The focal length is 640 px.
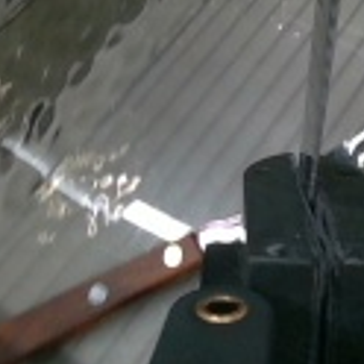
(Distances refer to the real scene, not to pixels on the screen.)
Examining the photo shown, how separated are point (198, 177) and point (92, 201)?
3.9 cm

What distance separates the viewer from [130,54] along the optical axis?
25.3 cm

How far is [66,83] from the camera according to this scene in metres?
0.228

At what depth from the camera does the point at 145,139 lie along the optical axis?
24.5cm

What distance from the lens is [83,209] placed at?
0.769 ft

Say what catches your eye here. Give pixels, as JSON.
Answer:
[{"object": "fork", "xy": [201, 248]}]

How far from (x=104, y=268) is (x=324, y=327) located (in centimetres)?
15.0

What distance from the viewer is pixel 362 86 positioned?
24.9 centimetres

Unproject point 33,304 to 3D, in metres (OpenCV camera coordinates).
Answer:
(-0.049, 0.040, 0.219)

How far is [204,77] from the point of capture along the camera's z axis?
257mm

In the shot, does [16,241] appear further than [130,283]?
Yes

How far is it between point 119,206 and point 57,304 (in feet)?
0.137

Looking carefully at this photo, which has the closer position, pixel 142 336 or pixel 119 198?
pixel 142 336

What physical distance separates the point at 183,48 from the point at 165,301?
10.7 centimetres

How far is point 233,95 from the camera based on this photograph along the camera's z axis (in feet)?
0.825

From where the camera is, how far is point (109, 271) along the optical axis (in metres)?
0.214

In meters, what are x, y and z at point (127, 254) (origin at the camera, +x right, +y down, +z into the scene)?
(-0.018, 0.025, 0.225)
